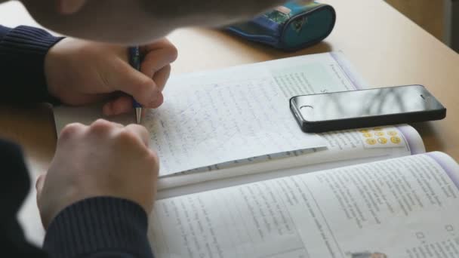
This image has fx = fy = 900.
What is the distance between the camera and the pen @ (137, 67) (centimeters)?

77.0 centimeters.

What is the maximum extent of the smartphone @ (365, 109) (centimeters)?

12.0 centimeters.

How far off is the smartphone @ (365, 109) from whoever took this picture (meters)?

0.732 meters.

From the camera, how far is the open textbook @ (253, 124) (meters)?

0.729 meters.

